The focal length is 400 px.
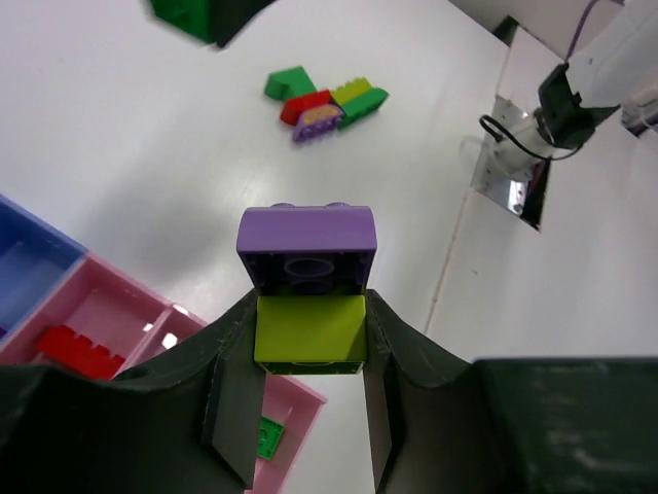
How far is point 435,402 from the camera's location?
47 millimetres

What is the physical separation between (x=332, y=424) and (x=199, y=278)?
197 mm

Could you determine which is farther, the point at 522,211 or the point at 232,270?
the point at 522,211

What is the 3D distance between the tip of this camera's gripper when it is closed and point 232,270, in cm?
28.3

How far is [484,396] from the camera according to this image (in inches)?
1.48

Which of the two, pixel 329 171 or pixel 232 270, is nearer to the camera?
pixel 232 270

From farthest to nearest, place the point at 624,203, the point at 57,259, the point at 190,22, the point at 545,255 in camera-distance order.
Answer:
1. the point at 624,203
2. the point at 545,255
3. the point at 57,259
4. the point at 190,22

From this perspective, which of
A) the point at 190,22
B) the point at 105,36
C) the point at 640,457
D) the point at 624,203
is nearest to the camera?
the point at 640,457

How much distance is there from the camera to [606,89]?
1.442ft

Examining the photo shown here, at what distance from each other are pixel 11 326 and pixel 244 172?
25.6 cm

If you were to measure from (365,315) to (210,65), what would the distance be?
0.463 meters

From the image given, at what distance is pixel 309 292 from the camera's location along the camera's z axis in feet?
0.399

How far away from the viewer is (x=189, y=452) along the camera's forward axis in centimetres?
6.4

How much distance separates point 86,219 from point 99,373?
149 mm

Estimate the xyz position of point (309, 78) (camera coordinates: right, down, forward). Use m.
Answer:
(-0.028, -0.206, 0.492)

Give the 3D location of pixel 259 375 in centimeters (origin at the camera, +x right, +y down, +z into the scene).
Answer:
(-2.2, 3.8, 12.1)

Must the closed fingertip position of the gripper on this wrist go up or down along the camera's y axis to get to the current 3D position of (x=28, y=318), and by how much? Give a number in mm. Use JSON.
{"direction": "down", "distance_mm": 31}

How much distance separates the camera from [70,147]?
1.290ft

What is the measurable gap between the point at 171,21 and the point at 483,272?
467mm

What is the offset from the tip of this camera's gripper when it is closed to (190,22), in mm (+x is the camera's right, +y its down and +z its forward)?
(-56, -118, 27)

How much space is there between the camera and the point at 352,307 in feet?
0.392

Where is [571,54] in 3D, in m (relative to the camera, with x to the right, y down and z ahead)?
(0.385, -0.312, 0.644)

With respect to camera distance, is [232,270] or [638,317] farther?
[638,317]

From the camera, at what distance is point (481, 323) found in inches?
19.92

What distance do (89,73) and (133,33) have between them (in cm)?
7.5

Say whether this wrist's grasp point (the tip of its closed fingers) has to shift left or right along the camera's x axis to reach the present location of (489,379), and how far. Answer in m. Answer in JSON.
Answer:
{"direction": "right", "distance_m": 0.021}

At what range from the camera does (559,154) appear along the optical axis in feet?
2.185
